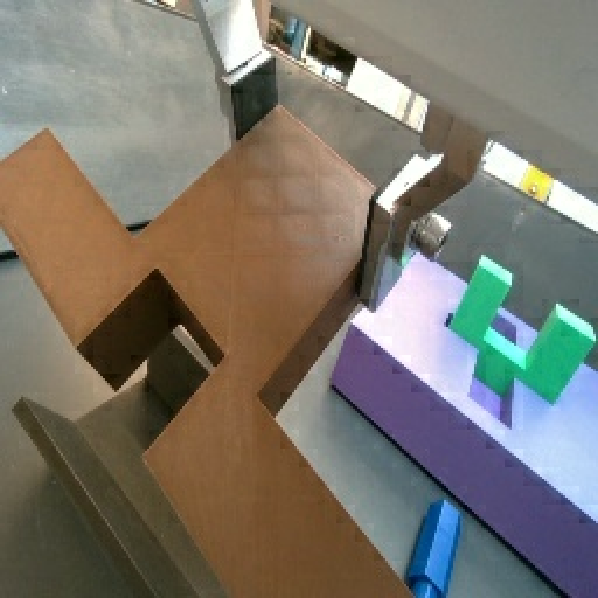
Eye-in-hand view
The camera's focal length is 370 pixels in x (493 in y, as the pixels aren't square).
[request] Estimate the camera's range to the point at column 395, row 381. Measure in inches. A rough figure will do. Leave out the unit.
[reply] 11
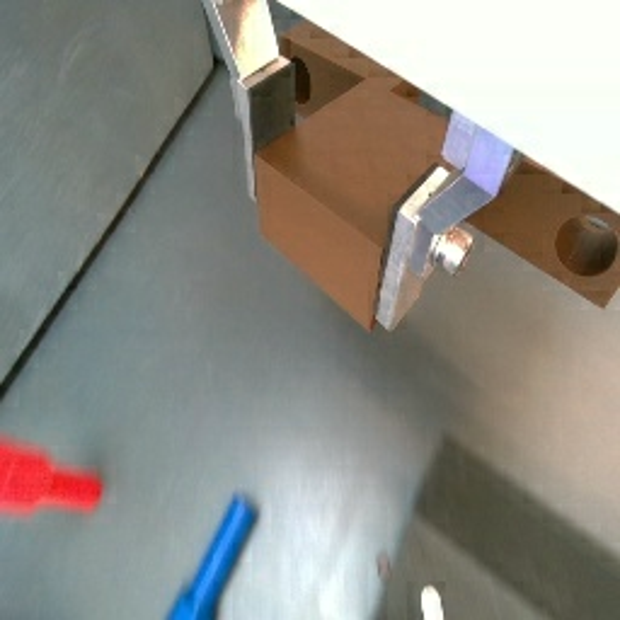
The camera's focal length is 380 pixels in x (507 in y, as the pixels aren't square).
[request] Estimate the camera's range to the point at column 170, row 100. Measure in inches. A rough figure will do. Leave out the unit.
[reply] 13
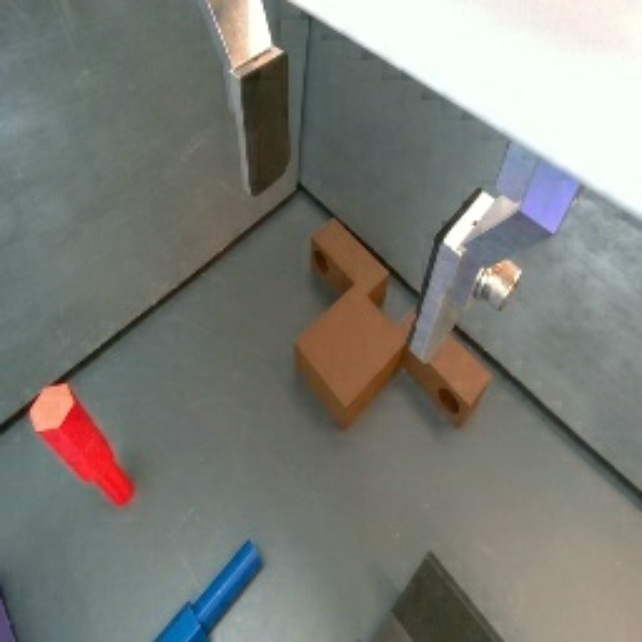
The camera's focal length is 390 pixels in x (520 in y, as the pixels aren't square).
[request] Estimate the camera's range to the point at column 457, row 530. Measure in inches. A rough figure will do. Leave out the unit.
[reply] 11
